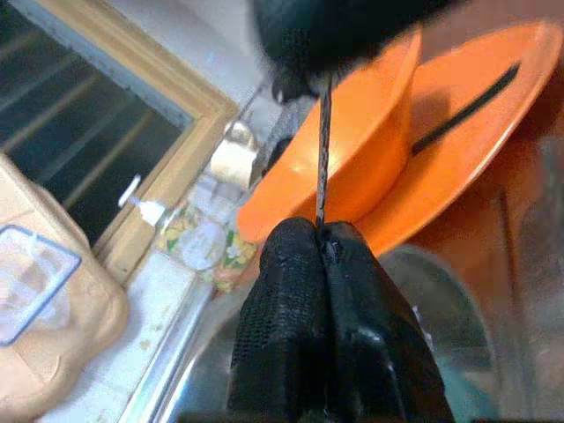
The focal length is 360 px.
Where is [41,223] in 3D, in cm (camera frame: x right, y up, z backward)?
(-33.8, -1.3, -49.0)

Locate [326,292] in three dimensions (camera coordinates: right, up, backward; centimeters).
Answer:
(0.8, -1.5, -6.9)

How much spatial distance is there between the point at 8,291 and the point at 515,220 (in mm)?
500

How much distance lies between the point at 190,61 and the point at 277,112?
0.218m

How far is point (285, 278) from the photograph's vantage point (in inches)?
2.62

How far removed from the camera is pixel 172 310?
534mm

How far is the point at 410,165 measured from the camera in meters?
0.255

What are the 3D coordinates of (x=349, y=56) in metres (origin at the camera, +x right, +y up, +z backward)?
(0.010, 0.024, -0.053)

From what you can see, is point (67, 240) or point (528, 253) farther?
point (67, 240)

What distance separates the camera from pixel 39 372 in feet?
1.355

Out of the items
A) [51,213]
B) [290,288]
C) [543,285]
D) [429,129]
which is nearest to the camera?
[290,288]

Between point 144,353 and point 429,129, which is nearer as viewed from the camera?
point 429,129

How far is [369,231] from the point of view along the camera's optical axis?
0.776 feet

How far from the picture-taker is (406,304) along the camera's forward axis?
6.6 cm

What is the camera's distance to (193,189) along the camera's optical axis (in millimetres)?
644

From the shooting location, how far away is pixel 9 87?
625 mm

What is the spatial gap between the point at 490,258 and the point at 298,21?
0.503 feet

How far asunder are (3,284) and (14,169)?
193 millimetres

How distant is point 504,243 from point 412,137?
0.445 ft

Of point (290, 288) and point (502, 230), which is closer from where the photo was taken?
point (290, 288)

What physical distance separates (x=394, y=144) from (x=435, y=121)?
6.5cm

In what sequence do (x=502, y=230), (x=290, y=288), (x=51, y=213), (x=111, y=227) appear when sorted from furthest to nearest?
(x=111, y=227) → (x=51, y=213) → (x=502, y=230) → (x=290, y=288)

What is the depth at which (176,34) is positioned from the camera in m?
0.772
